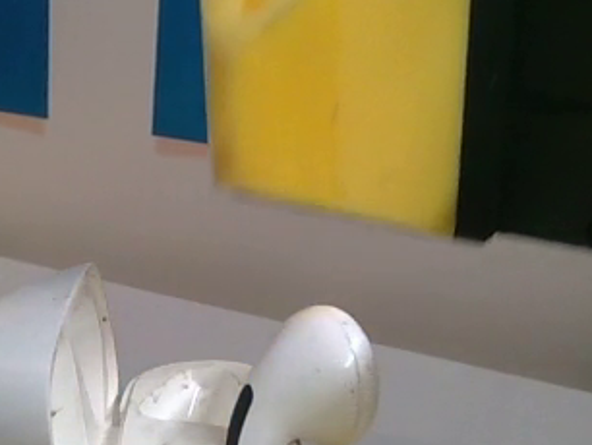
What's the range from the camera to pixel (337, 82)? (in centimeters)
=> Approximately 9.2 centimeters.
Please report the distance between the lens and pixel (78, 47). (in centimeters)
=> It's about 69.4 centimeters away.
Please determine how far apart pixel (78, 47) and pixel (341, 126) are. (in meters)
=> They're about 0.652 meters apart.
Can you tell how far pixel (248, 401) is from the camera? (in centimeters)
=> The depth is 8.1 centimeters.
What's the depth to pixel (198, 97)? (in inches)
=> Depth: 26.6 inches.
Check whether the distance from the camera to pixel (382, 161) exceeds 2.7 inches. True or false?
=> True.
